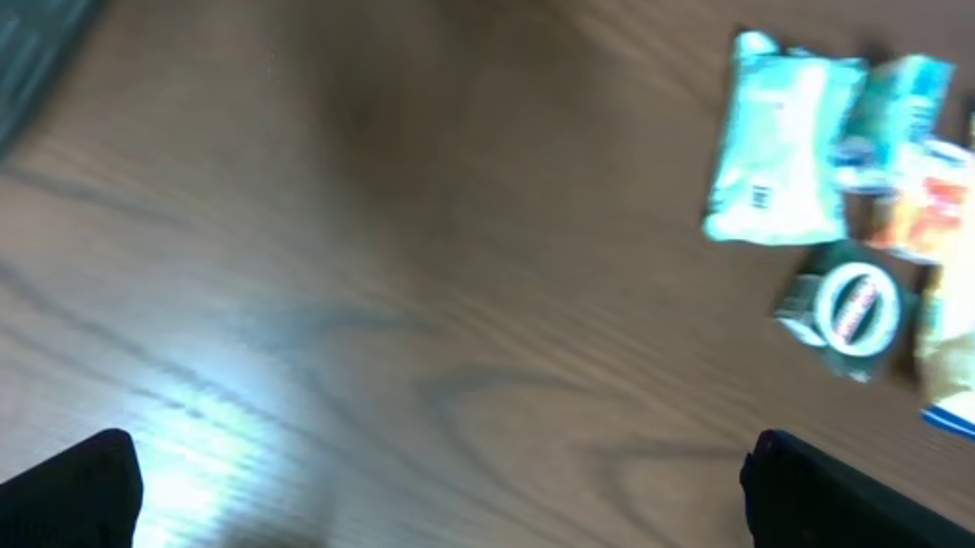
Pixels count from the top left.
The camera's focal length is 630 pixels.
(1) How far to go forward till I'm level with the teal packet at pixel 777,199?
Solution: Around 10.3 inches.
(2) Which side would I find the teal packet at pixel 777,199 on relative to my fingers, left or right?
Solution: Right.
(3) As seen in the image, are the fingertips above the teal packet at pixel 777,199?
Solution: No.
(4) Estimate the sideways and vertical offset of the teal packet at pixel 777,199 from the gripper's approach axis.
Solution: 7.7 inches to the right, 2.4 inches down.
